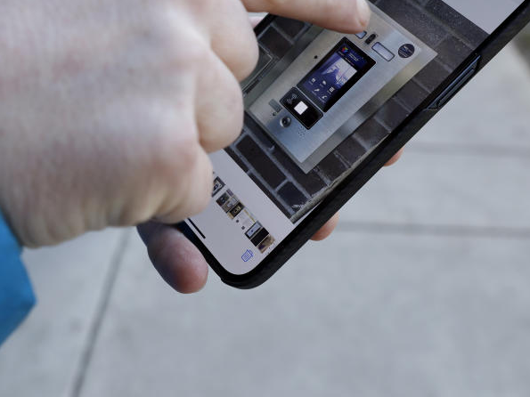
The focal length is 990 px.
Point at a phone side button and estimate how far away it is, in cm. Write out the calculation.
Position in the image: (455, 85)
Edges: (433, 109), (479, 55)
Size in the image = √((479 − 433)² + (109 − 55)²) = 71 px
True size ≈ 2.4 cm
Distance = focal length × true size / size in the image = 990 × 2.4 / 71 = 33.5 cm
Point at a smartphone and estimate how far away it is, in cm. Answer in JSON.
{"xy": [362, 75], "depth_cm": 34.8}
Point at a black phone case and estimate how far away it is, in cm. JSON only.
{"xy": [406, 125], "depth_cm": 33.9}
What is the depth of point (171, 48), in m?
0.245
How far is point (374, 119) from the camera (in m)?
0.345
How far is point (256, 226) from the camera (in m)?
0.359
